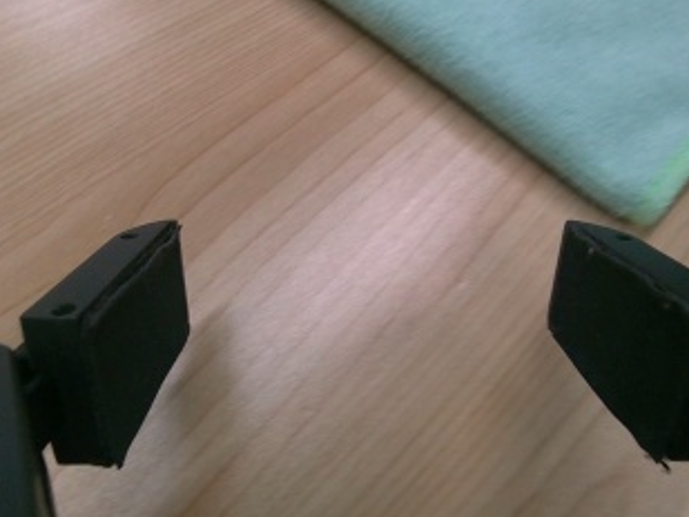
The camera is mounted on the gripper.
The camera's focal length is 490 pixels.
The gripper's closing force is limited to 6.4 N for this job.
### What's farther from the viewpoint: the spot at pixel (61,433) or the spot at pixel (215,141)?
the spot at pixel (215,141)

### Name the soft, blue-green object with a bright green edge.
A folded cloth

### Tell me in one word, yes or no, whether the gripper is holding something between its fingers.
No

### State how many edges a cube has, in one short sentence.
A cube has twelve edges.

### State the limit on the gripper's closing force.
The closing force is limited to 6.4 N.

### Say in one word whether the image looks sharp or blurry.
Blurry

